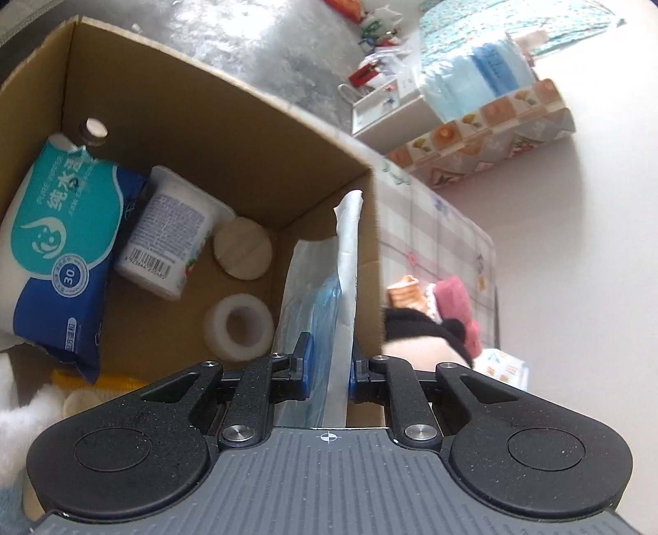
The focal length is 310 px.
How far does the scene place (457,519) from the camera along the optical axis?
37 millimetres

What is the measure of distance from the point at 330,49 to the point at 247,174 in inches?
60.70

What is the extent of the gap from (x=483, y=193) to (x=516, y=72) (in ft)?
1.480

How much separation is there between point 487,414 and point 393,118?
44.62 inches

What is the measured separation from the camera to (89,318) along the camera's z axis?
117 millimetres

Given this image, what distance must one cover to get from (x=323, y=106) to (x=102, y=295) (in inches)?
46.43

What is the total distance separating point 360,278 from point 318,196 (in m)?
0.077

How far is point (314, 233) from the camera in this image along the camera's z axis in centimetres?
22.9

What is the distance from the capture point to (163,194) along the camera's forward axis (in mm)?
159

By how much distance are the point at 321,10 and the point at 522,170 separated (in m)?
1.569

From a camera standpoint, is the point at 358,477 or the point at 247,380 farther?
the point at 247,380

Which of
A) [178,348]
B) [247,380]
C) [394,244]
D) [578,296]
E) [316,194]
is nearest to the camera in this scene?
[247,380]

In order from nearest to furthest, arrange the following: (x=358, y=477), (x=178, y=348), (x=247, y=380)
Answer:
(x=358, y=477)
(x=247, y=380)
(x=178, y=348)

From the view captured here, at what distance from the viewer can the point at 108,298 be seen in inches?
6.29

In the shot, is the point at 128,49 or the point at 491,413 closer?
the point at 491,413

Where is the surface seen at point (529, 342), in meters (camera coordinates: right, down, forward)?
(0.504, 0.180, 0.663)

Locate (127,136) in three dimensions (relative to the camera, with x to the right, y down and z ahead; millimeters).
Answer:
(-131, -86, 152)

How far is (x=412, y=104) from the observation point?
0.949 metres

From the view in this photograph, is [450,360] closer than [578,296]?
Yes

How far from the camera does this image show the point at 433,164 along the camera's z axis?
0.905m

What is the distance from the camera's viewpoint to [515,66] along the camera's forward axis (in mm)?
712

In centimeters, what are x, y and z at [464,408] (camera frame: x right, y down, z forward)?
(3.4, 3.6, 7.0)

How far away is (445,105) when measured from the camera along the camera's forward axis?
89.7 centimetres
